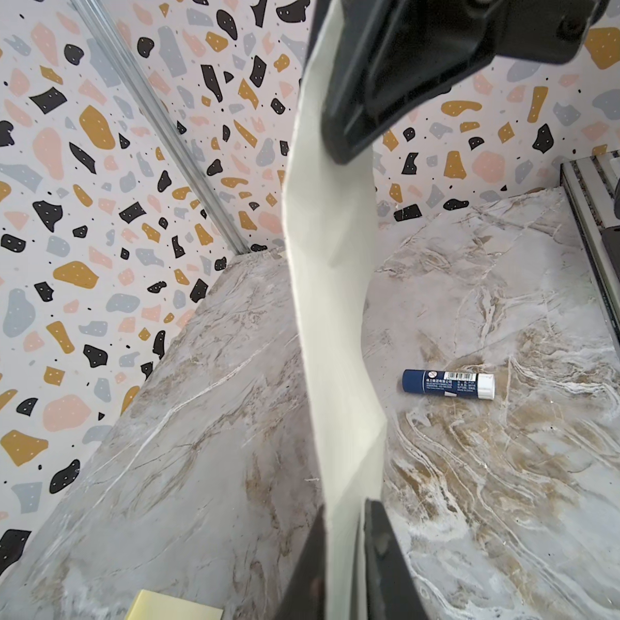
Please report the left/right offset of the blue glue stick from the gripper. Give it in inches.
3.3 inches right
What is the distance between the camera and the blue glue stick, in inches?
15.4 inches
